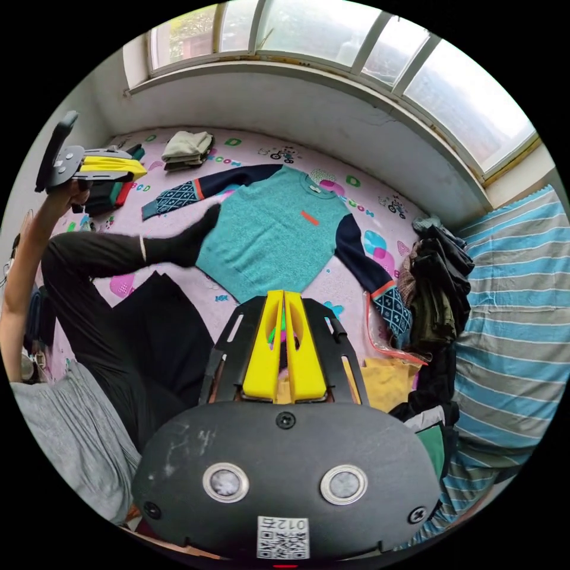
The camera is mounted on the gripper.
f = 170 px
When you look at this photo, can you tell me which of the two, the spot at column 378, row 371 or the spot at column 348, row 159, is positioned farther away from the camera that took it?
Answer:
The spot at column 348, row 159 is farther.
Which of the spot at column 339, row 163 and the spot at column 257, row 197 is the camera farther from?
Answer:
Probably the spot at column 339, row 163.
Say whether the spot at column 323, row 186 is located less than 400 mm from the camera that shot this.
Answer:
no
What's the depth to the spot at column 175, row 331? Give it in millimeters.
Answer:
519 mm from the camera.
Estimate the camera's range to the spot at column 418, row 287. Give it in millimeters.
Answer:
Estimated at 659 mm.
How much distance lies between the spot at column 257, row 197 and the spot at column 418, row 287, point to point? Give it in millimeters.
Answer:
Estimated: 882 mm.
